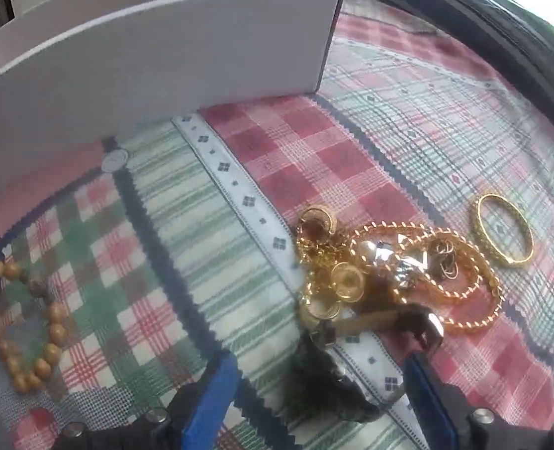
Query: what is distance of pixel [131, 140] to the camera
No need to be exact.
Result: 21 cm
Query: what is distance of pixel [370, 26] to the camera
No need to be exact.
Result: 35 cm
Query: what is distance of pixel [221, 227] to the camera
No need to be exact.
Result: 17 cm
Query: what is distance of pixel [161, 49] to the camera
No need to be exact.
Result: 17 cm
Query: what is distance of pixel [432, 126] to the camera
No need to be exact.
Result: 24 cm
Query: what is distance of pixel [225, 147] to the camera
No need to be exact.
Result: 20 cm
